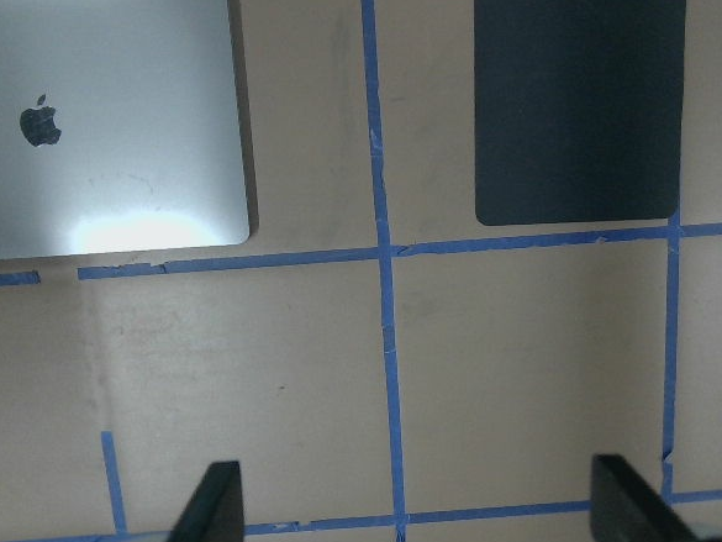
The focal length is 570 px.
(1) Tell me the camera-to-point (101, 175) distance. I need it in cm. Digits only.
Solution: 44.9
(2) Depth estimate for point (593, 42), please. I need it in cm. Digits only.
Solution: 43.0
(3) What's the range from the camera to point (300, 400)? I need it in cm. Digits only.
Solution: 48.9
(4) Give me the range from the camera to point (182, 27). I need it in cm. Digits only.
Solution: 42.9
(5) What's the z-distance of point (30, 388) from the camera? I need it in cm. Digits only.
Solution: 48.7
